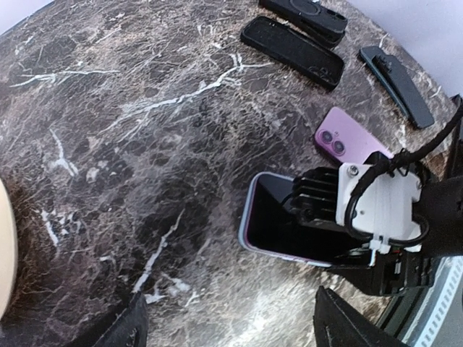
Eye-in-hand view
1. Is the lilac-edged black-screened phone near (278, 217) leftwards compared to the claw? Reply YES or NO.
NO
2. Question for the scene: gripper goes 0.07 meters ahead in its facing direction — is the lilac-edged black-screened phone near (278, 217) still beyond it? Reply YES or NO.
YES
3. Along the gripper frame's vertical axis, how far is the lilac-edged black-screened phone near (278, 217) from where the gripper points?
0.039 meters down
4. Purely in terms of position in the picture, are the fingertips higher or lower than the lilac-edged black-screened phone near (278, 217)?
lower
